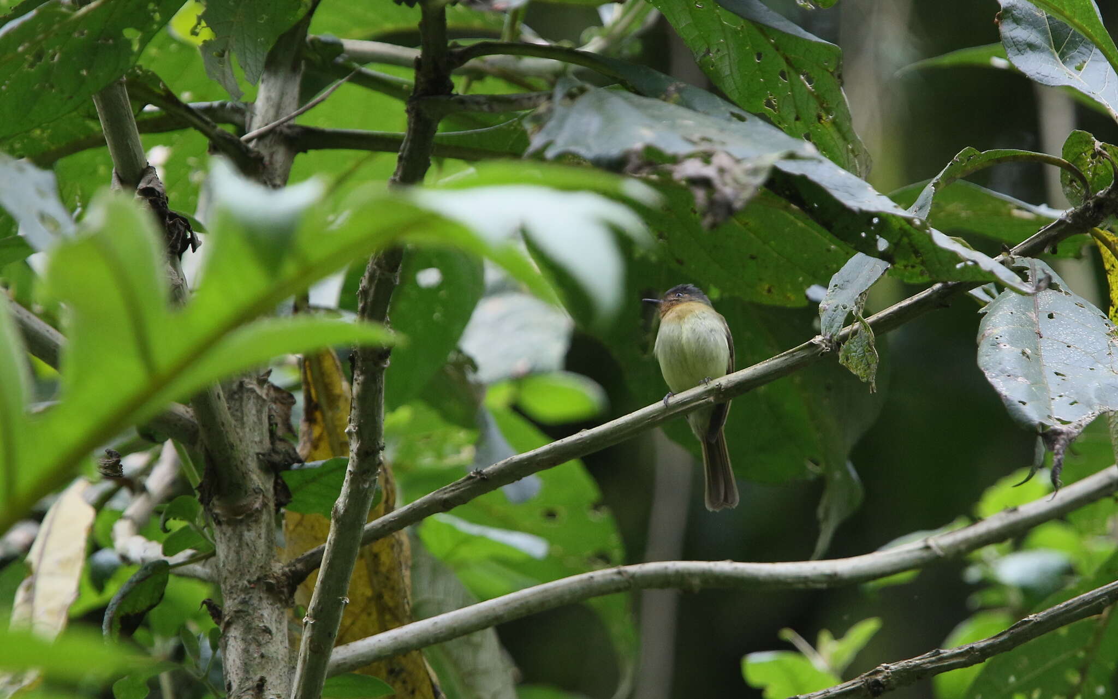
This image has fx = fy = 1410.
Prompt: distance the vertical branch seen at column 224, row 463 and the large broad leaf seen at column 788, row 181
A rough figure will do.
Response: approx 13 inches

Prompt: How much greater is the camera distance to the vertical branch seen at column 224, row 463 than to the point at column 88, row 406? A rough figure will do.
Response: The gap is 12 inches.

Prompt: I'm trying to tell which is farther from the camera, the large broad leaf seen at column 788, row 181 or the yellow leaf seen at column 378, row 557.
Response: I think the yellow leaf.

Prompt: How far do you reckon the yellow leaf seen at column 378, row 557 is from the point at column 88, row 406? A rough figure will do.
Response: It's about 18 inches.

